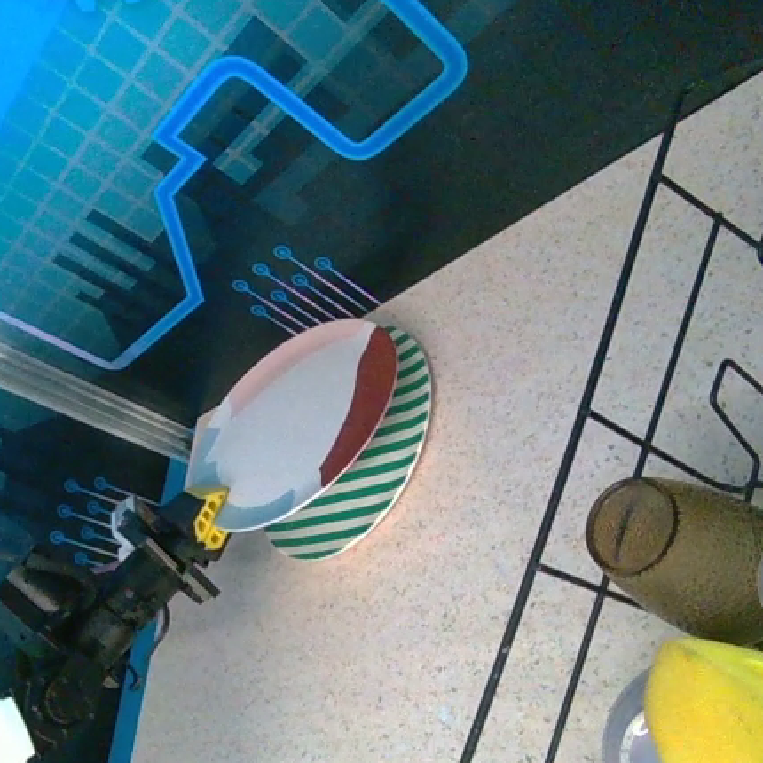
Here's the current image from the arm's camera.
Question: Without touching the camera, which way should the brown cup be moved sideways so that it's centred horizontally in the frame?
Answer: Left.

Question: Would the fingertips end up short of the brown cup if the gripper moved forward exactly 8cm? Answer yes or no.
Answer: Yes.

